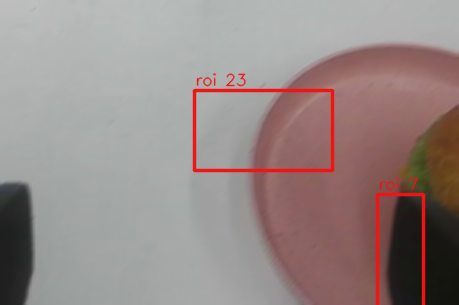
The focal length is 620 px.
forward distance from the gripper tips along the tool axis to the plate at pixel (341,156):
25.1 cm
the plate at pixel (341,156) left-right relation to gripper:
right
